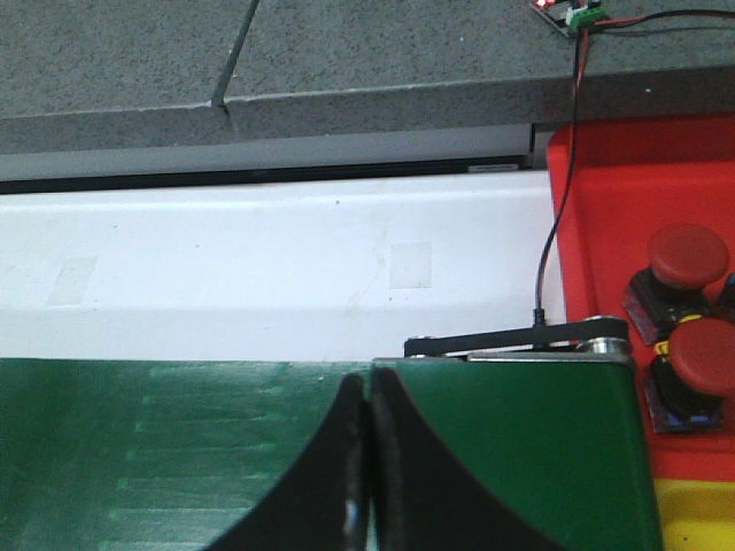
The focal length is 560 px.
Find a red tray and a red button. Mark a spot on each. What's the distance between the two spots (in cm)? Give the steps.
Red tray: at (647, 172), depth ≈ 41.4 cm
Red button: at (701, 343), depth ≈ 26.0 cm
Gap across the image ≈ 11.4 cm
Depth gap = 41.4 − 26.0 = 15.4 cm
Straight-line distance = √(gap across the image² + depth gap²) = √(11.4² + 15.4²) = 19.2 cm
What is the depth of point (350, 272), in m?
0.419
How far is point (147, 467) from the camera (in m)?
0.285
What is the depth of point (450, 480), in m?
0.074
